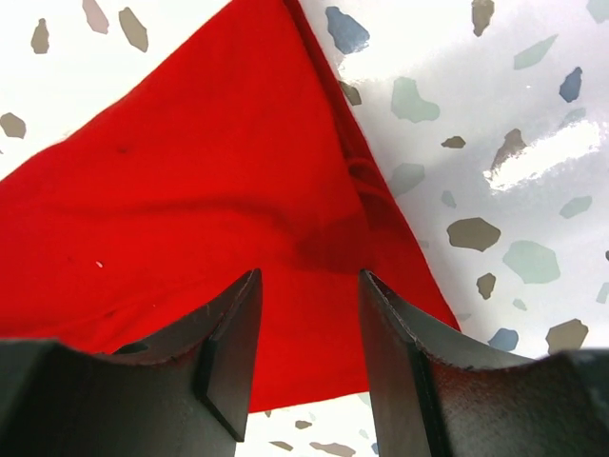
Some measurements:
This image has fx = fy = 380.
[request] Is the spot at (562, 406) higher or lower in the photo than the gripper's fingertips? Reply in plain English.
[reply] In the photo, the spot at (562, 406) appears lower than the gripper's fingertips.
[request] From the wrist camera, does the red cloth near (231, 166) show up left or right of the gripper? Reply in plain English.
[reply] Compared with the jaws, the red cloth near (231, 166) is off to the left.
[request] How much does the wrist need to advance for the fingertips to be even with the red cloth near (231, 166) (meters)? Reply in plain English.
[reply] For the fingertips to be even with the red cloth near (231, 166), the arm must advance 0.062m.
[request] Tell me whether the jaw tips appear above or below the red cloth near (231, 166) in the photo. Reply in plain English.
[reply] In the photo, the jaw tips are below the red cloth near (231, 166).
